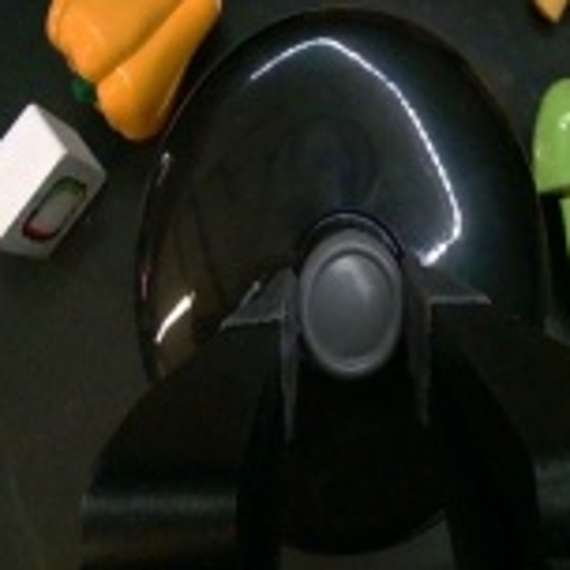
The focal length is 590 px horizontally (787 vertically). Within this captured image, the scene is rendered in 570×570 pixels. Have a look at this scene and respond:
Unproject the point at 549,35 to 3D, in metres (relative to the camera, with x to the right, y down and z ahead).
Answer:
(0.103, -0.073, 0.218)

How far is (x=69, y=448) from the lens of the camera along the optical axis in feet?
0.78

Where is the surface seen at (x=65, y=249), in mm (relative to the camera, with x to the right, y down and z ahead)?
(-88, -11, 243)

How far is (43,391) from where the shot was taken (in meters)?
0.24

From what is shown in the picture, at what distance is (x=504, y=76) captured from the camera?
0.22 metres

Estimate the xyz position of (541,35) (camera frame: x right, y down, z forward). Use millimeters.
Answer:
(100, -73, 218)

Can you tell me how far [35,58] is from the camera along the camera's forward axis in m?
0.25

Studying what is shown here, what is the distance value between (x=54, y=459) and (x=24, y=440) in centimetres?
1.4

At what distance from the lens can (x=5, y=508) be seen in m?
0.24

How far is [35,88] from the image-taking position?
0.823ft

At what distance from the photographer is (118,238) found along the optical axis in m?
0.24

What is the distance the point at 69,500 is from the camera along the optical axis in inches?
9.23

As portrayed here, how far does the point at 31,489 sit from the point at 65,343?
4.3cm

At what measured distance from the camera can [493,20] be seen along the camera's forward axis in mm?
222
